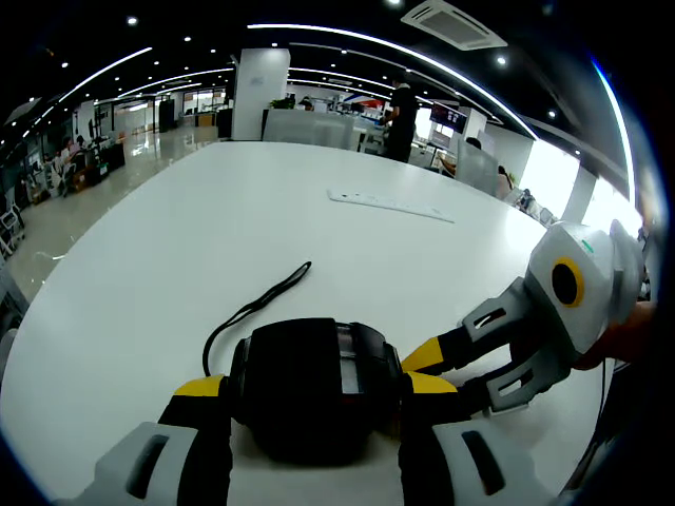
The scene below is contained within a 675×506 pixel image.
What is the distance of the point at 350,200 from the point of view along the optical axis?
409mm

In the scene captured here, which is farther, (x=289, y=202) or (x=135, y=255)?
(x=289, y=202)

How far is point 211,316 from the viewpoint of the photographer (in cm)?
17.3

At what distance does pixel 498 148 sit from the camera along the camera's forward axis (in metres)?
4.21

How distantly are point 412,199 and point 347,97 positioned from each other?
256.52 inches

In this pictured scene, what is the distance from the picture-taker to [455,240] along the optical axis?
371mm

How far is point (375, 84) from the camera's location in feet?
15.75

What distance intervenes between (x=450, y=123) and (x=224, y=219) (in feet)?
16.83

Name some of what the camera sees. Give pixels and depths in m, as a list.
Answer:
- case (311,373): 0.072 m

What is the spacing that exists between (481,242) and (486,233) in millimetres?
96

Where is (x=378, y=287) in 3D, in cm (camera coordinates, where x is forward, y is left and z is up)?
(23.8, -5.7, -2.3)

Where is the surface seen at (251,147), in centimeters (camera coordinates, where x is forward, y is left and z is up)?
(67.4, 26.0, 41.8)

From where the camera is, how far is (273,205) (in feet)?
1.13

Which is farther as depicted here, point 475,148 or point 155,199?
point 475,148

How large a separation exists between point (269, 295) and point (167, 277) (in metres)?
0.12

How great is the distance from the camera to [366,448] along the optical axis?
0.11 m

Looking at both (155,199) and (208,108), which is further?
(208,108)

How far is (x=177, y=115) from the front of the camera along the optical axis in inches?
149.56
